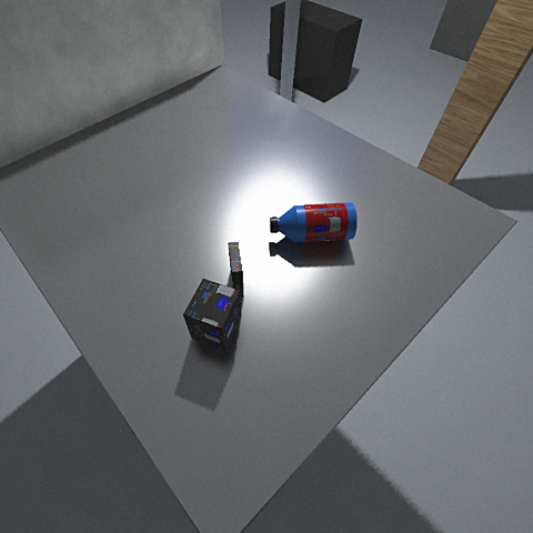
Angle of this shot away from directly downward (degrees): 35
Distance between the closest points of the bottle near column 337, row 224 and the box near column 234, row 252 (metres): 0.080
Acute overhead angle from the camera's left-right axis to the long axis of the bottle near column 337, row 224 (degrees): 5
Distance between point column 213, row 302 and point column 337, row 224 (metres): 0.263
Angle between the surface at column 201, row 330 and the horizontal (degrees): 90
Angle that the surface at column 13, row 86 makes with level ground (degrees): 90
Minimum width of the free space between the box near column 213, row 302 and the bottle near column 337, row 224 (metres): 0.160
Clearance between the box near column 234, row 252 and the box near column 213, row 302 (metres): 0.026
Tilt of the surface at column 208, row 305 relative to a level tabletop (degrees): 0
